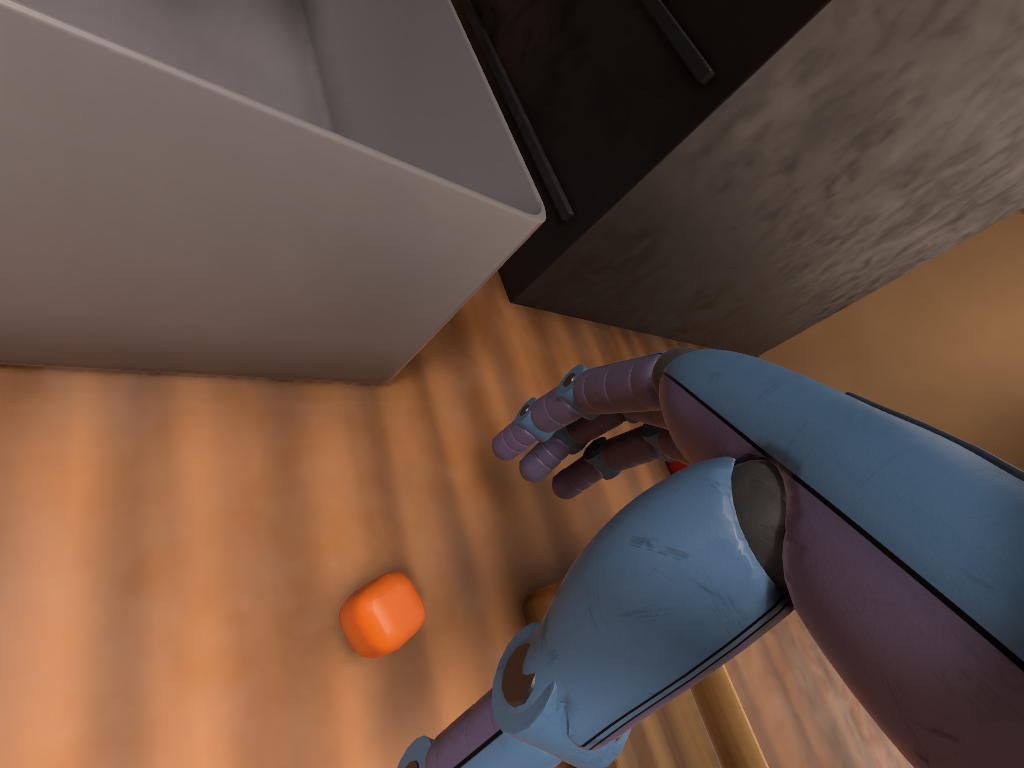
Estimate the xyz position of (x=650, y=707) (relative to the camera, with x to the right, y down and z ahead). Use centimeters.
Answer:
(2.4, 5.7, 8.6)

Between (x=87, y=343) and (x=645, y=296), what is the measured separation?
456 mm

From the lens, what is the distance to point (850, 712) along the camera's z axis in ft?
1.545

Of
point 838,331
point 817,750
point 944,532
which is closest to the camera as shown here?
point 944,532

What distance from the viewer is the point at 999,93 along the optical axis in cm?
39.8

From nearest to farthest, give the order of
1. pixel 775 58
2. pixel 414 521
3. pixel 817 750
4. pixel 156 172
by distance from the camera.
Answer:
pixel 156 172 → pixel 414 521 → pixel 775 58 → pixel 817 750

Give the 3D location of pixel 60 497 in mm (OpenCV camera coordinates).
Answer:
(-169, 43, 184)

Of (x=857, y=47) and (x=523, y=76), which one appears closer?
(x=857, y=47)

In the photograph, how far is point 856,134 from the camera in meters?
0.386

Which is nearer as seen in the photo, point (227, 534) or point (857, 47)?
point (227, 534)

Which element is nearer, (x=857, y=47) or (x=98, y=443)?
(x=98, y=443)

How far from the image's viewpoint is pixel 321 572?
0.229m

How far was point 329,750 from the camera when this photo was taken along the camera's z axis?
0.648 ft

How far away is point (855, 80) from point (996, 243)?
1.230 m

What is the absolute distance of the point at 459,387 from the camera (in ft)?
1.149

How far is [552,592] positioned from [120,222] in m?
0.251

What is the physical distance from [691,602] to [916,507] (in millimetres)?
34

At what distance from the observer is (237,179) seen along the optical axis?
151mm

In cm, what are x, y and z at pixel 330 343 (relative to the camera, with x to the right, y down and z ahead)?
(-9.1, -2.0, 24.5)

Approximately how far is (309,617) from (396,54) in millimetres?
341

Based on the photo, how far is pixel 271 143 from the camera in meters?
0.145

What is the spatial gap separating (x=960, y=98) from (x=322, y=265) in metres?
0.504

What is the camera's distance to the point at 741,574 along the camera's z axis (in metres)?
0.076
